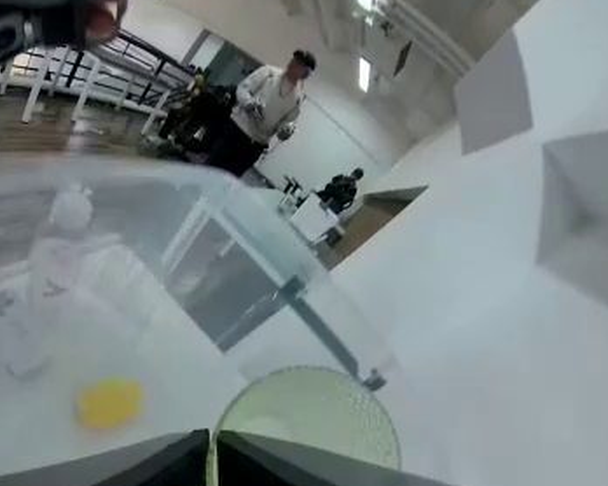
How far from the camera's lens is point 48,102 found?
6.403ft

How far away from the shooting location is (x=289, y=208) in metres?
1.824

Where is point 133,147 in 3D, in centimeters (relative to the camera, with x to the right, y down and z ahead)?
(-179.9, -117.9, 258.8)

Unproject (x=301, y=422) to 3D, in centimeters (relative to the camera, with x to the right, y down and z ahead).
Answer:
(0.4, 9.1, 12.0)

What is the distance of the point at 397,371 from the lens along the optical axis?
30.4cm

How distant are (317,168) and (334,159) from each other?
1.239 ft

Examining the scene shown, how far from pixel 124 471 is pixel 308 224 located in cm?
165.6

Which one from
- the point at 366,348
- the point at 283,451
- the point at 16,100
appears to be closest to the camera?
the point at 283,451

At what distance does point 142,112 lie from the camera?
3.739 m

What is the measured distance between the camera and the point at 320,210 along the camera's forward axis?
1.696 m

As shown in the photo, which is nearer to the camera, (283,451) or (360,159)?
(283,451)

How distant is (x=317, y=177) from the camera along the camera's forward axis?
541.7 cm

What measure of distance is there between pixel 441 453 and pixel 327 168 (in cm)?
541.9

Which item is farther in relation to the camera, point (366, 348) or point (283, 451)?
point (366, 348)

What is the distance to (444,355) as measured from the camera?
18.66 inches

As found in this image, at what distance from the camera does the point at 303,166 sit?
5.420 metres

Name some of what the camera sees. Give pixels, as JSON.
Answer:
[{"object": "clear basket", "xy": [236, 282]}, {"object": "pale green see-through cup", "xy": [324, 411]}]

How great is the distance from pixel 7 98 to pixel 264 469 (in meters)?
3.420
